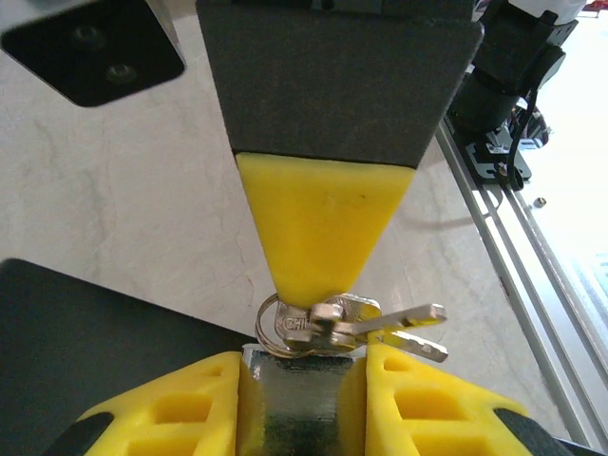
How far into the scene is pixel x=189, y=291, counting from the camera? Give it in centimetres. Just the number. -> 31.5
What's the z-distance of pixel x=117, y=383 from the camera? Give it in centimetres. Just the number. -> 26.8
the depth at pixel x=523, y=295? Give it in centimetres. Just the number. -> 34.6
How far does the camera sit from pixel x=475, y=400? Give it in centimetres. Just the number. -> 6.5
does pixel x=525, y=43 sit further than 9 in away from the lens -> yes
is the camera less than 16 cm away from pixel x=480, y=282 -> no
